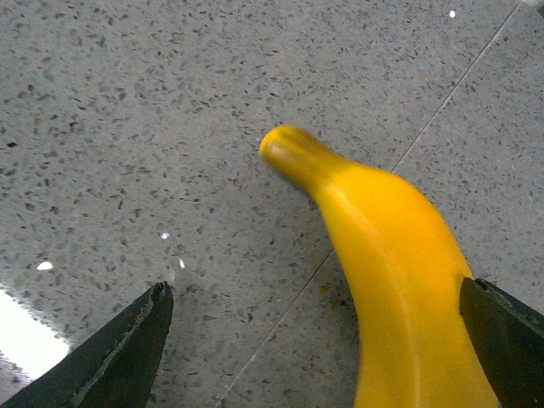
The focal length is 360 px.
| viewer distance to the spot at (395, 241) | 10.8 cm. |
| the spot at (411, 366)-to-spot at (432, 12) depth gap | 8.4 cm. |
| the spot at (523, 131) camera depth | 17.5 cm. |
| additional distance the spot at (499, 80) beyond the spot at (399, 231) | 7.0 cm. |
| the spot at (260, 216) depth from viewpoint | 13.3 cm. |
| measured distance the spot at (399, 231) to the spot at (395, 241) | 0.4 cm. |
